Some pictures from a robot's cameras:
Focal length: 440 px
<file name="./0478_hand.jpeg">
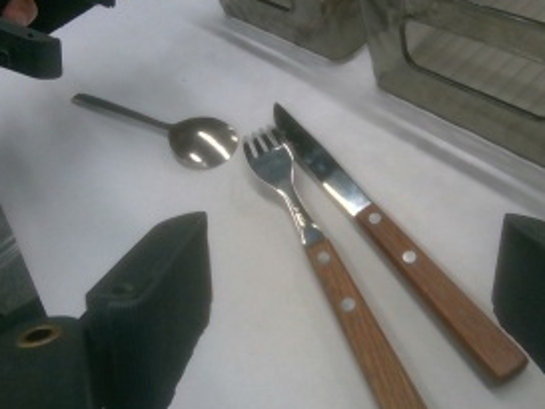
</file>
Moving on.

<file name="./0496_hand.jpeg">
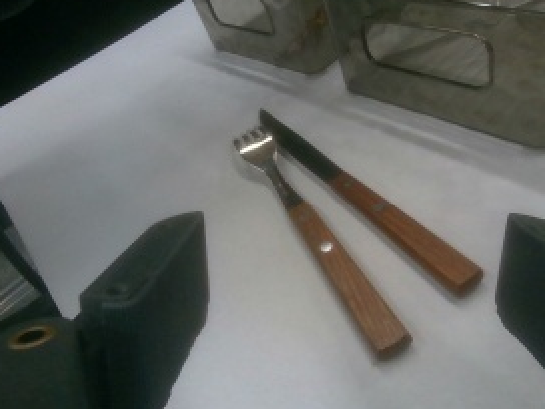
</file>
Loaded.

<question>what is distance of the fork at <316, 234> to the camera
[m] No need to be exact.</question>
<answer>roughly 0.22 m</answer>
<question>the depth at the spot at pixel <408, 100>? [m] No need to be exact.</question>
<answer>roughly 0.27 m</answer>
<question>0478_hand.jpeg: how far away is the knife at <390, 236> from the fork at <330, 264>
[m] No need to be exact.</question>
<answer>roughly 0.03 m</answer>
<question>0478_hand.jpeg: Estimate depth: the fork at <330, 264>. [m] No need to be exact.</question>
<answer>roughly 0.20 m</answer>
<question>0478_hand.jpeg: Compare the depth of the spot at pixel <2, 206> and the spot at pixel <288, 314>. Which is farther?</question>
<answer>the spot at pixel <2, 206></answer>
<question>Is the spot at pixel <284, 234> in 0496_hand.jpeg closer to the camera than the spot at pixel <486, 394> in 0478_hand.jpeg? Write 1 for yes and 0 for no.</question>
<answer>0</answer>
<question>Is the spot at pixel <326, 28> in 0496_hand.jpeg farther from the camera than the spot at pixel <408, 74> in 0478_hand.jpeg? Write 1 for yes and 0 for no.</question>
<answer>1</answer>
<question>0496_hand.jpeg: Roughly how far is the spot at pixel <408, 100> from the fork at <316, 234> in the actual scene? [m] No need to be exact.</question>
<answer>roughly 0.11 m</answer>
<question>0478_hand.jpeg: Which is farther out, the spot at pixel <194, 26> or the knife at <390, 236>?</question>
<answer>the spot at pixel <194, 26></answer>
